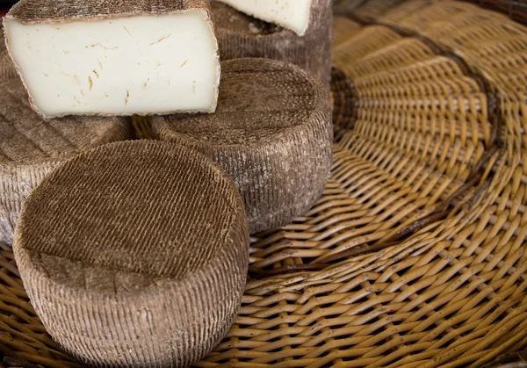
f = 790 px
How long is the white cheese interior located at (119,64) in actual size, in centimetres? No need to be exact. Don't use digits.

Sixteen centimetres.

